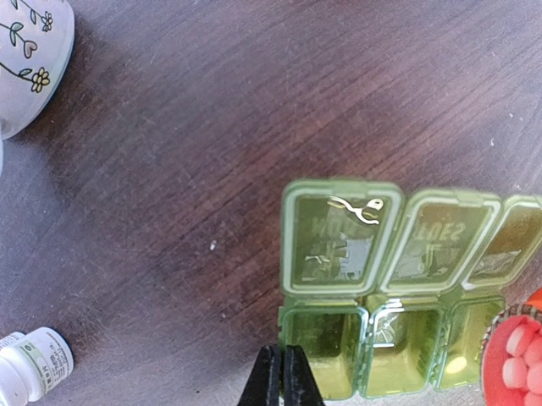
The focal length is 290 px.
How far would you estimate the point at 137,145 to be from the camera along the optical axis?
0.105 meters

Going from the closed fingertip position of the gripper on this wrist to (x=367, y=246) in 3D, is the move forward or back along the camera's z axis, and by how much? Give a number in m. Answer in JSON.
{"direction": "back", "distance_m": 0.022}

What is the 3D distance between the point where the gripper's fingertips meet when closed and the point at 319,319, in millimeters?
20

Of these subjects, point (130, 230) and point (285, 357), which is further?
point (130, 230)

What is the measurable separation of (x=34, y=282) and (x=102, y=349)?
0.170 feet

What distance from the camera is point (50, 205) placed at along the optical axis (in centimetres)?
10.7

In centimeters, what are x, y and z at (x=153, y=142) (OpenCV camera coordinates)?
(-5.0, -2.8, 10.5)

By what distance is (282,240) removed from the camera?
0.106 metres

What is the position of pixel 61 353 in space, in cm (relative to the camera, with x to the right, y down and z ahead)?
(-10.8, 7.1, 10.2)

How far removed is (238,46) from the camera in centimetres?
10.3

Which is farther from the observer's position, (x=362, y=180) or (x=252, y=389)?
(x=362, y=180)

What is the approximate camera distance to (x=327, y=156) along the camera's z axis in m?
0.104

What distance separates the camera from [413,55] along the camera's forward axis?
0.102 metres

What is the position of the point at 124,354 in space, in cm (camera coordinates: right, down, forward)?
(-7.2, 6.7, 10.9)

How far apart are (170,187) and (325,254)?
6.6 cm

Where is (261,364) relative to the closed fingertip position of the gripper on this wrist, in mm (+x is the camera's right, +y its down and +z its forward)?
(-6, -7, -16)

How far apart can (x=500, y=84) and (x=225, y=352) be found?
0.179m

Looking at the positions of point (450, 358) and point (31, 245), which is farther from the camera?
point (31, 245)

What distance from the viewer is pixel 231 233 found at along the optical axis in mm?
106

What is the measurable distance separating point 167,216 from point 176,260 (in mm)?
18

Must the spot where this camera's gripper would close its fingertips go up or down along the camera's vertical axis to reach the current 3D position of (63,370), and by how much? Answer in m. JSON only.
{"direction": "down", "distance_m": 0.027}

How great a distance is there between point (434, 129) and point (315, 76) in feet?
0.177

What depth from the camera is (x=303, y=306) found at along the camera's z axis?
8.7 centimetres

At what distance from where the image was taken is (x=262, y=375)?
2.83 inches

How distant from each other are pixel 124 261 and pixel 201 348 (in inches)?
1.92
